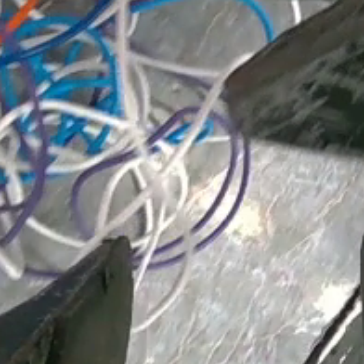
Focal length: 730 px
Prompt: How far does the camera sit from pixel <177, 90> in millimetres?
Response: 217

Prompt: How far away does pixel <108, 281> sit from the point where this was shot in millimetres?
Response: 129

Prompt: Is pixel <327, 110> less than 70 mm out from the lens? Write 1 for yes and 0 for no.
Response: 0

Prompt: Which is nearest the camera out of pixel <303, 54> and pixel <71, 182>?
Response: pixel <303, 54>

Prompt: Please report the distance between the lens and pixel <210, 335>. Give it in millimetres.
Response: 233

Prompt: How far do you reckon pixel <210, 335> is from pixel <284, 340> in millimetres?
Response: 28

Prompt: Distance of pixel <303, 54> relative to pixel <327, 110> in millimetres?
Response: 11

